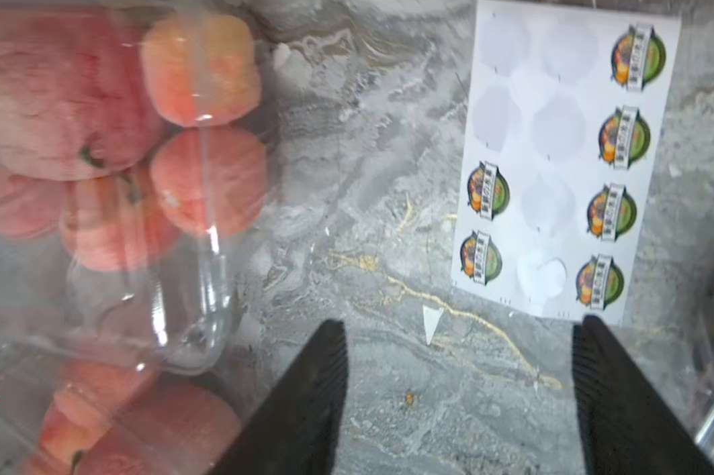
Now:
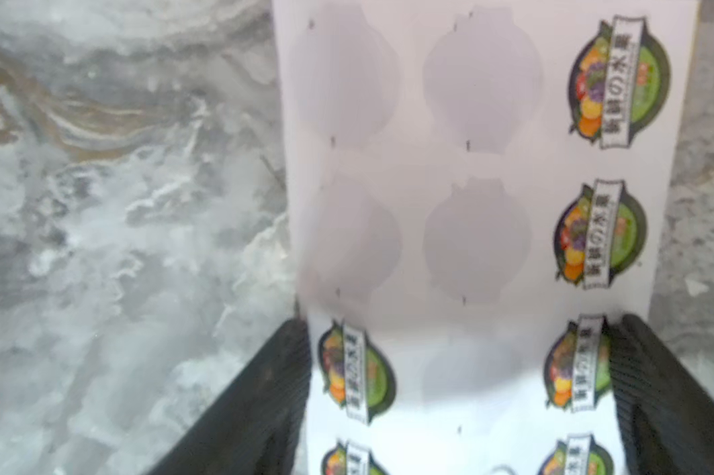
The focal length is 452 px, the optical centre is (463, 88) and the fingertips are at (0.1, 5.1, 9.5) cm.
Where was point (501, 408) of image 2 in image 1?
[562, 224]
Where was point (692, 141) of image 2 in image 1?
[675, 88]
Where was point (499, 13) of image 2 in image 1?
[580, 17]
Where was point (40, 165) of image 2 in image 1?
[355, 67]
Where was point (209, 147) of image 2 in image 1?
[432, 66]
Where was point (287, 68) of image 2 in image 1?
[478, 34]
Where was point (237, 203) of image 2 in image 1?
[440, 95]
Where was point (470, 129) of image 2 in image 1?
[561, 71]
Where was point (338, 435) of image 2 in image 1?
[473, 228]
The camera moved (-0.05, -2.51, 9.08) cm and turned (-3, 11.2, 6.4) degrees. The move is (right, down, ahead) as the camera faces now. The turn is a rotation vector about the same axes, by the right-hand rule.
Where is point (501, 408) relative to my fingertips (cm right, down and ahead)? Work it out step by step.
Same point in image 1: (562, 224)
Lens distortion: small
Without the rotation = (562, 224) rotated by (3, -11.2, -6.4) degrees = (484, 189)
Disparity in y = 189 - 408 = -219 px
Pixels from centre = 189 - 88 = 101 px
Depth = (focal length * move down - pixels from centre * move ahead) / disparity = (452 * (-2.51) - 101 * 9.08) / (-219) = (-1134.52 - 917.08) / (-219) = -2051.6 / (-219) = 9.4 cm
Right of the camera ~ 0.8 cm
Down from the camera ~ 6.2 cm
From the fingertips = (right, down, depth) - fingertips = (0.8, 6.2, 9.4) - (0.1, 5.1, 9.5) = (0.7, 1.1, -0.1) cm
Would the fingertips close on that exact spot? yes
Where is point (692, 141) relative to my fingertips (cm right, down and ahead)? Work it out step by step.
Same point in image 1: (675, 88)
Lens distortion: small
Without the rotation = (675, 88) rotated by (3, -11.2, -6.4) degrees = (573, 48)
Disparity in x = 573 - 692 = -119 px
Pixels from centre = 573 - 463 = 110 px
Depth = (focal length * move right - pixels from centre * move ahead) / disparity = (452 * (-0.05) - 110 * 9.08) / (-119) = (-22.6 - 998.8) / (-119) = -1021.4 / (-119) = 8.6 cm
Right of the camera = (x - centre x) * depth / focal length = (692 - 463) * 8.6 / 452 = 4.4 cm
Down from the camera = (y - centre y) * depth / focal length = (141 - 88) * 8.6 / 452 = 1.0 cm
From the fingertips = (right, down, depth) - fingertips = (4.4, 1.0, 8.6) - (0.1, 5.1, 9.5) = (4.3, -4.1, -0.9) cm
Would the fingertips close on that exact spot? no
